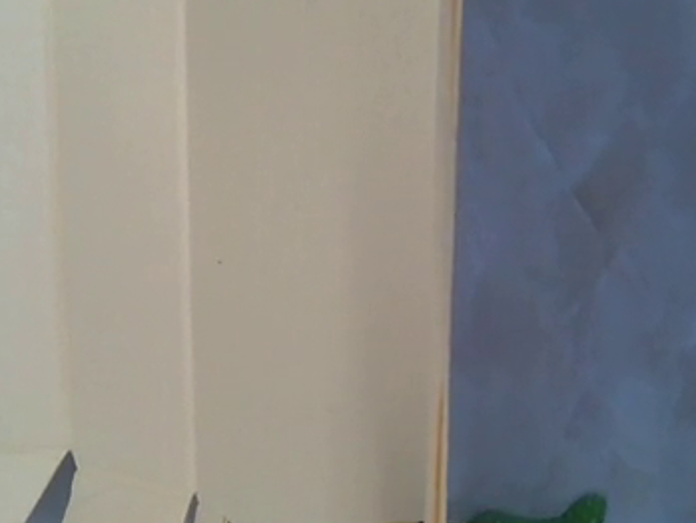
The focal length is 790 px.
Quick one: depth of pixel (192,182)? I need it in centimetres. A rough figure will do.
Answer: around 17 cm
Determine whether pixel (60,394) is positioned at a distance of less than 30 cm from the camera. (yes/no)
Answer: yes
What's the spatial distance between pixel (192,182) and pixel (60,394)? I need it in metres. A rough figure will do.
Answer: around 0.06 m
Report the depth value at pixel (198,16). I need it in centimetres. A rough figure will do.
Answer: around 17 cm
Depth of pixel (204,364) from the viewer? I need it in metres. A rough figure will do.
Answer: around 0.17 m
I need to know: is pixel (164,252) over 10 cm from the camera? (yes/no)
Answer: yes
